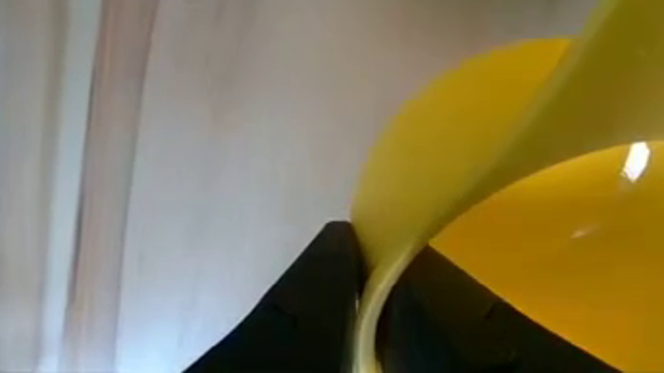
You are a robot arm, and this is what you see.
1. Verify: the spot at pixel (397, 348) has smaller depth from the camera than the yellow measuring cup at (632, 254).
Yes.
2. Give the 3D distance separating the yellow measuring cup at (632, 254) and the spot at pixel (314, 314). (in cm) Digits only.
8.9
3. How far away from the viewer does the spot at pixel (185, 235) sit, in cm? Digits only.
16.3
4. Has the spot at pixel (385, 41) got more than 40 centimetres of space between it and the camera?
No.
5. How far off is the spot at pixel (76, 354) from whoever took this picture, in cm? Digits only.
17.2
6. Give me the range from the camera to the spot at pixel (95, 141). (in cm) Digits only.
14.8
